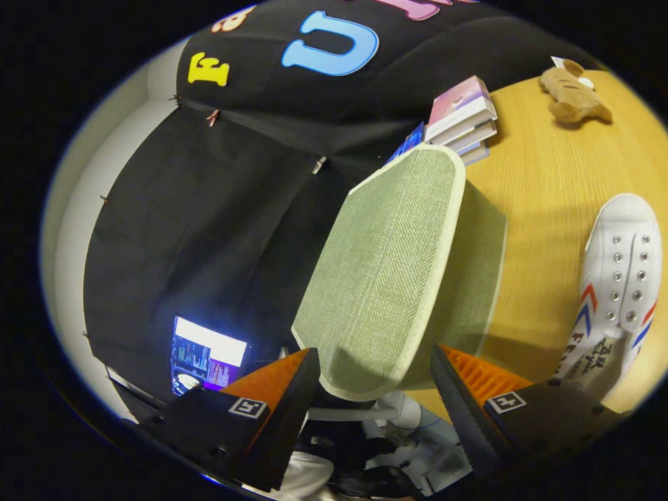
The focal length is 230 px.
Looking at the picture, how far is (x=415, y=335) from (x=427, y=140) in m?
0.42

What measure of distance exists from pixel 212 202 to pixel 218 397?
108.7 cm

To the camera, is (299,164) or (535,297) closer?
(535,297)

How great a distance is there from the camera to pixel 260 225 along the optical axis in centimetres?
101.4

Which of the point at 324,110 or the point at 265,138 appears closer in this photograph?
the point at 324,110

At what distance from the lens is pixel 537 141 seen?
0.22m

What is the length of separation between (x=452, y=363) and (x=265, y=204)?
1.05 meters

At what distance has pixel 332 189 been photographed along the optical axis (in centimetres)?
109.4

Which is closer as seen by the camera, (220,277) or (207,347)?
(207,347)

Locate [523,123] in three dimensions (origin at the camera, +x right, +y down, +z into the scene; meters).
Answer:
(0.344, -0.298, 0.256)

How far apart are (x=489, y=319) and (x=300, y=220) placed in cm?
94.4

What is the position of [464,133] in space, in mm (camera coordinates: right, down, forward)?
(220, -249, 310)

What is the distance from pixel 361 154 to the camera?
102.5 centimetres

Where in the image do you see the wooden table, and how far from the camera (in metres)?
(551, 181), 0.190 metres

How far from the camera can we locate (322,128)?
928 mm

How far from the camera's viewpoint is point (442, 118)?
0.36 meters

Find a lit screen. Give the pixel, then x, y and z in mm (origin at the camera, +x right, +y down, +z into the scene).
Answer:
(207, 355), at (-526, 450, 707)

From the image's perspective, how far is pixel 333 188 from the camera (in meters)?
1.09

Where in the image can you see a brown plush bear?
[572, 94]

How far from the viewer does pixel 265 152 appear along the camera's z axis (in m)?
1.02
